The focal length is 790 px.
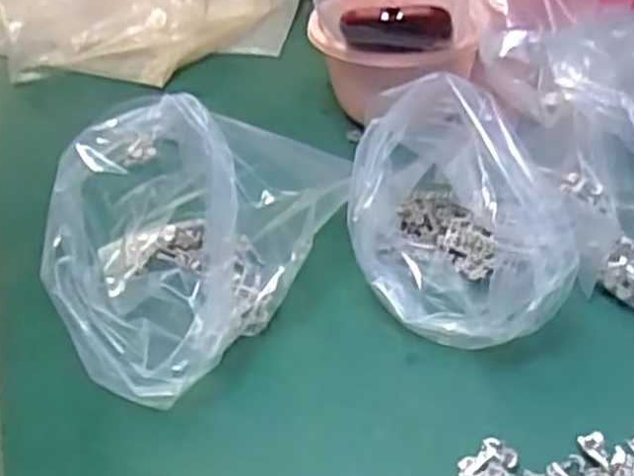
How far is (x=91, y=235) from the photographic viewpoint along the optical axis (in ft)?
1.542

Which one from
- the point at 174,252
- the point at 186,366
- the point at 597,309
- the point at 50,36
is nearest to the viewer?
the point at 186,366

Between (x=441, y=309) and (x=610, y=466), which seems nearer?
(x=610, y=466)

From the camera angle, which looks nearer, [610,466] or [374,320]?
[610,466]

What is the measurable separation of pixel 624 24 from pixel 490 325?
0.396m

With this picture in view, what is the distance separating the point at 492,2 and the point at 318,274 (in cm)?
33.4

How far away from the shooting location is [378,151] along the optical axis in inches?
18.55

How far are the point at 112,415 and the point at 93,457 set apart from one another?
0.030m

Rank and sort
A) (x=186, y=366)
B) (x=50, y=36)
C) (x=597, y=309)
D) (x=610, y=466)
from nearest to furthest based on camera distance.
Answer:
1. (x=610, y=466)
2. (x=186, y=366)
3. (x=597, y=309)
4. (x=50, y=36)

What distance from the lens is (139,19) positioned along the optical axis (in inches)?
33.42

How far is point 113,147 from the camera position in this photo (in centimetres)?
45.0

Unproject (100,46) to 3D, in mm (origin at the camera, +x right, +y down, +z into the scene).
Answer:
(-222, -196, 830)

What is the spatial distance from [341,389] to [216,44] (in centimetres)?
48.4

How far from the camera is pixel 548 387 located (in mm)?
446

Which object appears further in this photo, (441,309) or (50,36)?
(50,36)

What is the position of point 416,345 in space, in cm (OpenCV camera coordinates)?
(6.2, 6.7, 48.2)

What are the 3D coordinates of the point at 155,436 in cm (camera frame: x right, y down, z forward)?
(-9.3, 11.5, 45.5)

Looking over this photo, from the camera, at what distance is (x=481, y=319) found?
458 millimetres

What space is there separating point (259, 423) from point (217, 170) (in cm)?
14.8

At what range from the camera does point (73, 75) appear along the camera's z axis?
2.656 ft

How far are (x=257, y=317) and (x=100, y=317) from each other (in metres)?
0.096

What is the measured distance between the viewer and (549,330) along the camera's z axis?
487 mm

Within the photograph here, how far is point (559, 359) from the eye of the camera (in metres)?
0.467
